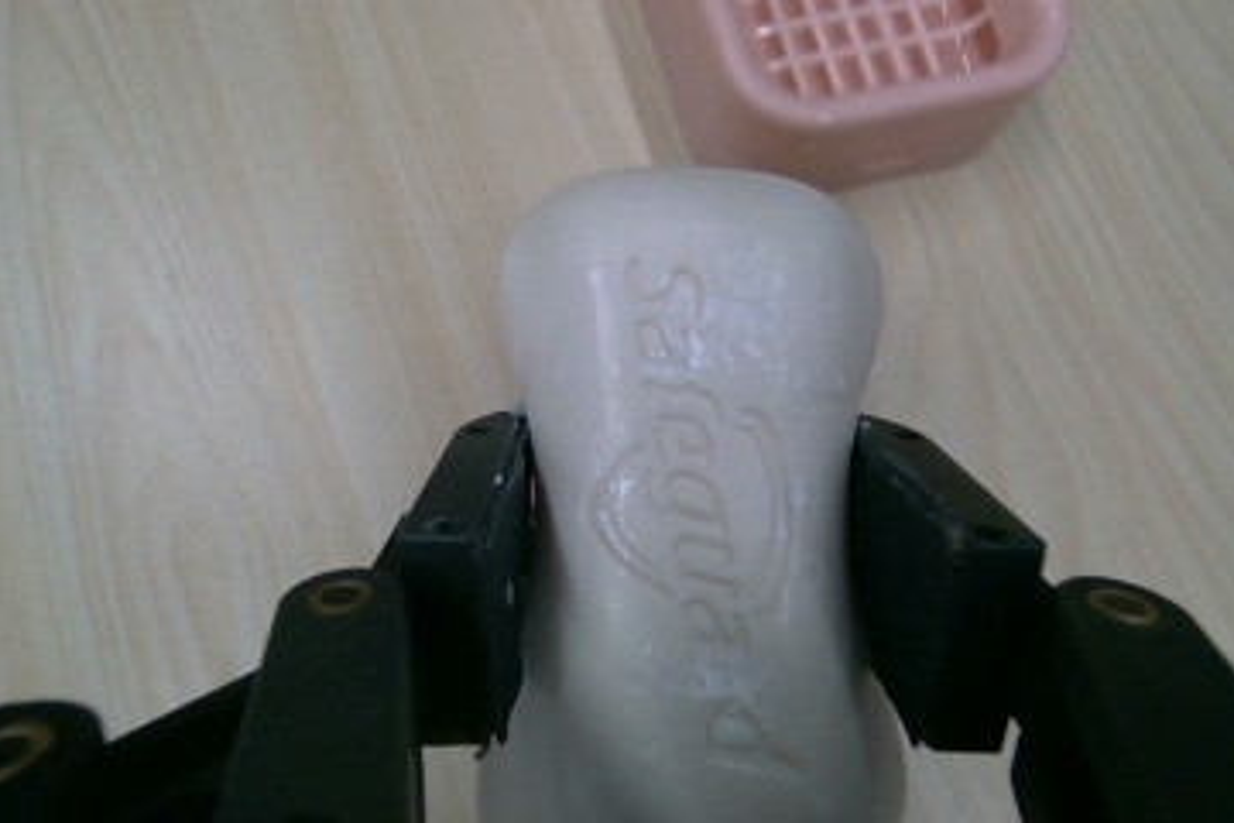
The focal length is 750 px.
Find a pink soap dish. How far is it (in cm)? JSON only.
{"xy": [831, 70], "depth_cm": 17.7}
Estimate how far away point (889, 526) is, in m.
0.076
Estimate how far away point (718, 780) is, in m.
0.067
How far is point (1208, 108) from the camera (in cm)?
20.6
